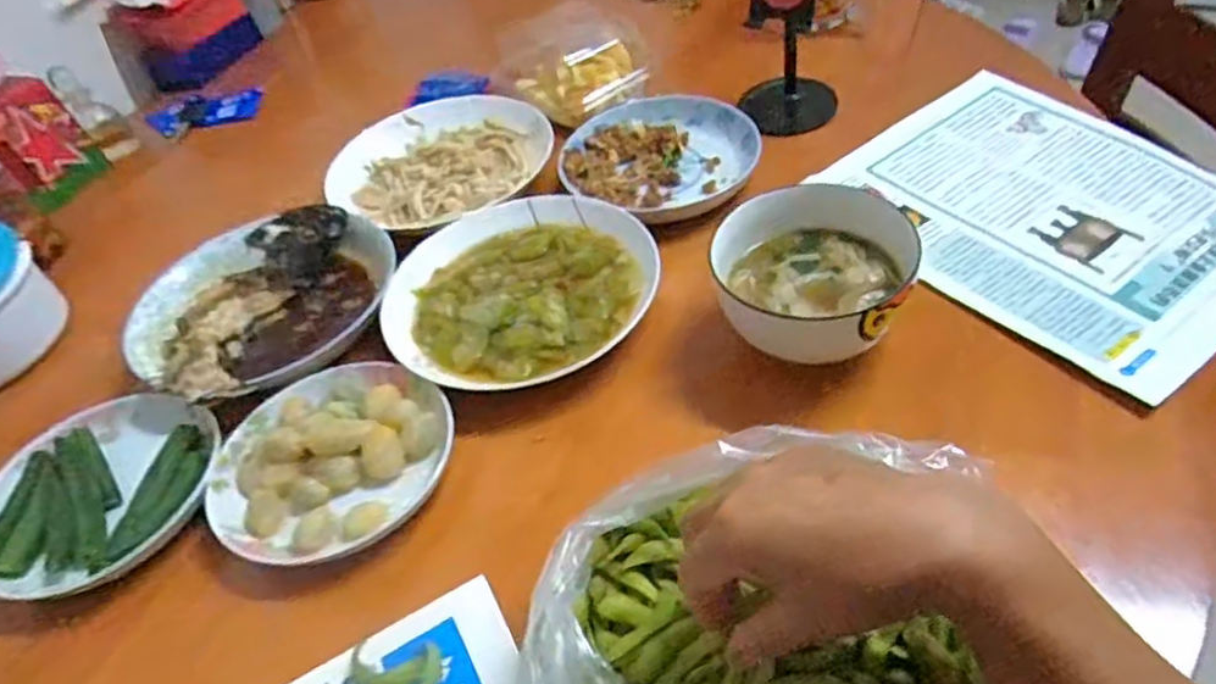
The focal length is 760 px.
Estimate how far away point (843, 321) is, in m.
0.48
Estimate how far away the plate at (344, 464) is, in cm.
49.9
